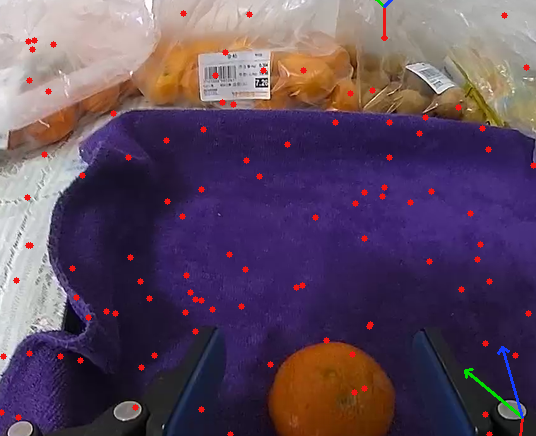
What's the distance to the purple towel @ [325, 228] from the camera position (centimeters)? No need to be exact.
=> 20 cm
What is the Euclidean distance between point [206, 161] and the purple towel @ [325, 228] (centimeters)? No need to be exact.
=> 8 cm
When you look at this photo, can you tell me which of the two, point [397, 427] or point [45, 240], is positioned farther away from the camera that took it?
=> point [45, 240]
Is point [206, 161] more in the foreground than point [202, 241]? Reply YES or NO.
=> NO
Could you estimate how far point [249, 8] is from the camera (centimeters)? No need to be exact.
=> 23 cm
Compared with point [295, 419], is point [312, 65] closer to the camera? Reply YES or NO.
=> NO
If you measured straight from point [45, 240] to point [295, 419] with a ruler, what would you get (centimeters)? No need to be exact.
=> 17 cm
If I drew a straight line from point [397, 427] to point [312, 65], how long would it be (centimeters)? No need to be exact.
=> 24 cm
